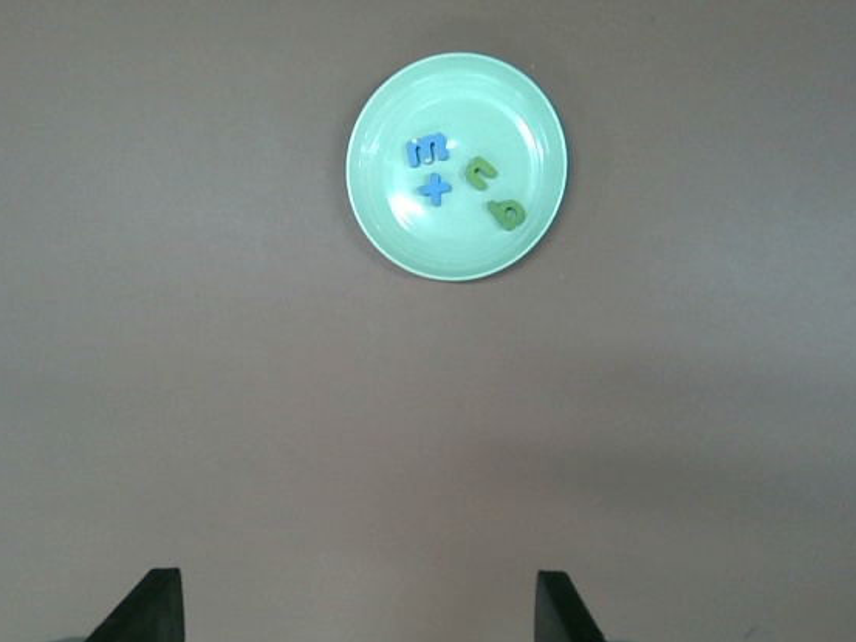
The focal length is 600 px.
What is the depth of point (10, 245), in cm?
61.6
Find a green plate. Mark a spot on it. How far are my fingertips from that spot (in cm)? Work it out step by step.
Where the fingertips would meet: at (358, 604), depth ~ 16.4 cm
Green plate: at (458, 147), depth ~ 55.9 cm
Ahead = object depth - fingertip depth = 55.9 - 16.4 = 39.5 cm
Right of the fingertips ~ 6.9 cm
Down from the fingertips ~ -27.7 cm
Distance = sqrt(ahead**2 + right**2 + down**2) = sqrt(39.5**2 + 6.9**2 + (-27.7)**2) = 48.7 cm
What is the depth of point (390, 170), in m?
0.567
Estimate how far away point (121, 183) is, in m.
0.596
